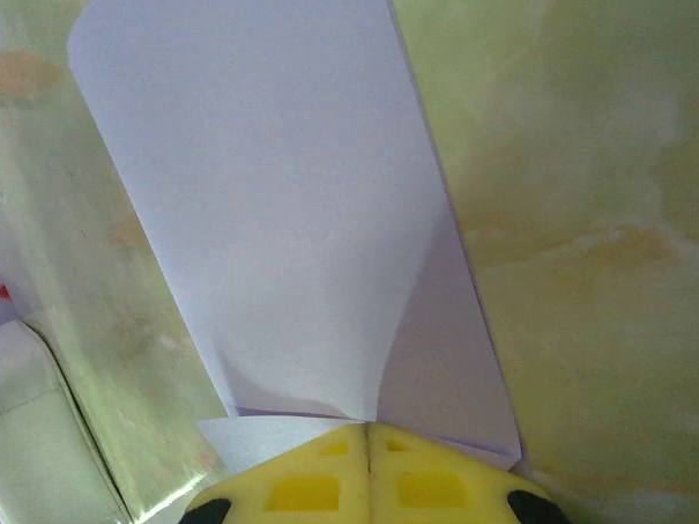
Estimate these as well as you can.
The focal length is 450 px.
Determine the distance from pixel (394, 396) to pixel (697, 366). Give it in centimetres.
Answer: That's roughly 5.0 cm.
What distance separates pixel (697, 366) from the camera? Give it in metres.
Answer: Around 0.046 m.
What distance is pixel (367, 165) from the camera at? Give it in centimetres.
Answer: It's 6.9 cm away.
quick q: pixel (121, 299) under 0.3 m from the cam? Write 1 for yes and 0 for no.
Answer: 1
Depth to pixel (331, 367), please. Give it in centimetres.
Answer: 9.6 cm or so.
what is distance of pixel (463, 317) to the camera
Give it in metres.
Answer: I'd estimate 0.066 m.
